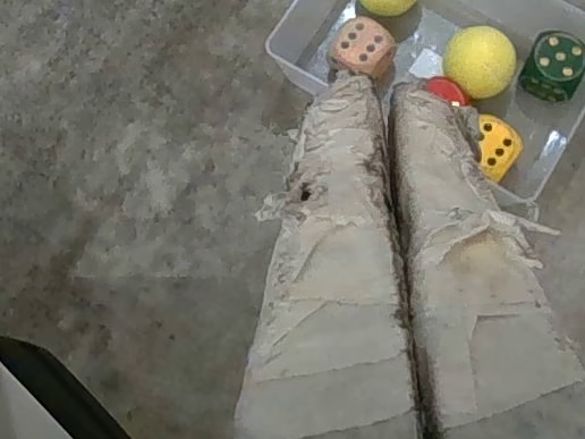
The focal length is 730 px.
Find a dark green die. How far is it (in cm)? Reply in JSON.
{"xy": [557, 64], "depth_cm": 63.1}
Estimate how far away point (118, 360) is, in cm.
63.2
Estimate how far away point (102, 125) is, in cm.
69.0
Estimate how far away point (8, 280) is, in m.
0.655
